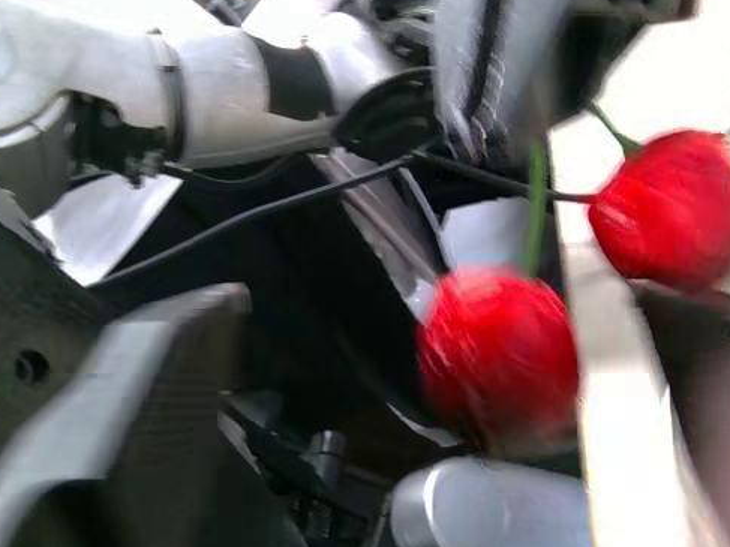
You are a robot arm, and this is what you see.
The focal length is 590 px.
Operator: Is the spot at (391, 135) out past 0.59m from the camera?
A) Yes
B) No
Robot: B)
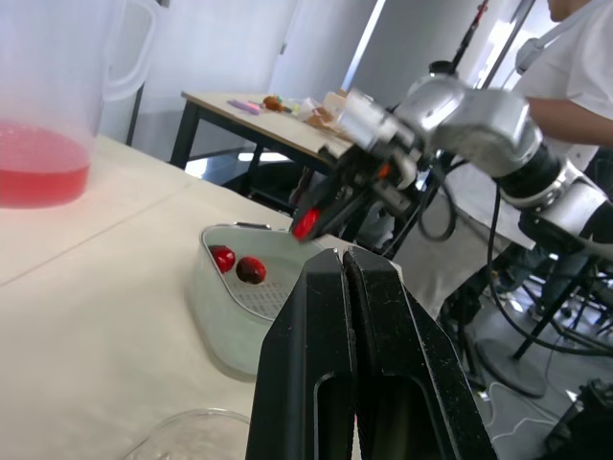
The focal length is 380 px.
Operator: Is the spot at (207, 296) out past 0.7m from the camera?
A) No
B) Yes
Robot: A)
